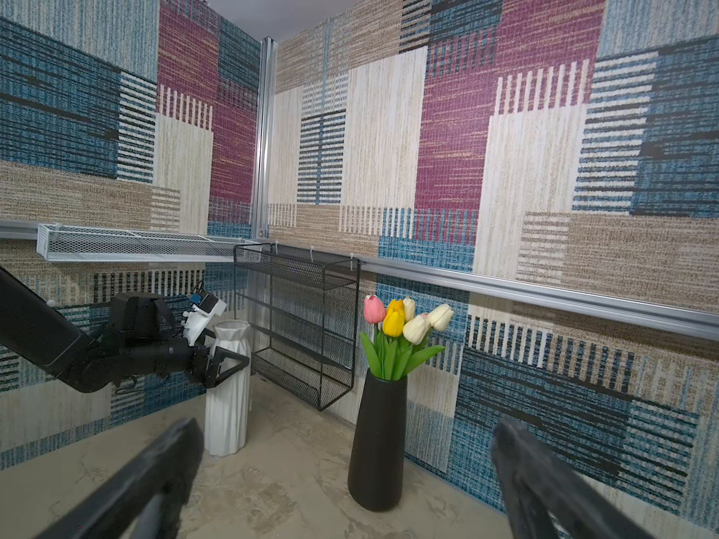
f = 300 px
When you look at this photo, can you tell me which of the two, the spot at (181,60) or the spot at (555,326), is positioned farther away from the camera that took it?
spot at (181,60)
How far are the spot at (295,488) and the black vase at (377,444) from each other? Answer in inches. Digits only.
7.0
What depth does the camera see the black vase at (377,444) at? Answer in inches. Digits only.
20.1
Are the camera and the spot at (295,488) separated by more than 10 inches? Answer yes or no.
yes
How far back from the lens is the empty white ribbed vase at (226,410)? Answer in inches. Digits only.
22.7
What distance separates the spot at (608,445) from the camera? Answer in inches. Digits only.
19.7
